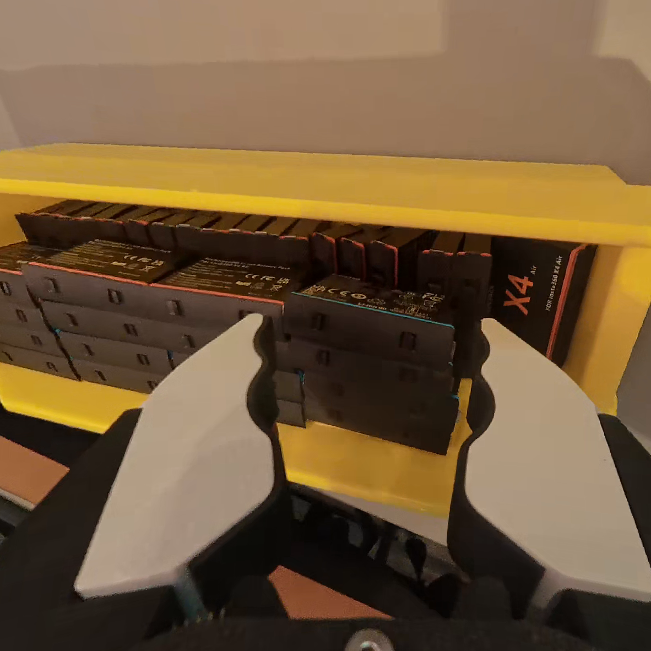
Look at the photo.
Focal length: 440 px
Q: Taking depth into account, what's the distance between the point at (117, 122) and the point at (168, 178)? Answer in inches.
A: around 5.2 in
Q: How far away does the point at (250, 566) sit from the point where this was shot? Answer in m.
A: around 0.070 m
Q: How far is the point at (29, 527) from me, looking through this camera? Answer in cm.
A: around 7.0 cm
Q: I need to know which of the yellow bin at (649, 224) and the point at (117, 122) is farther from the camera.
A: the point at (117, 122)
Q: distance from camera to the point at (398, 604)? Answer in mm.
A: around 302 mm
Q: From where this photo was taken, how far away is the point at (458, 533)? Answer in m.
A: around 0.072 m
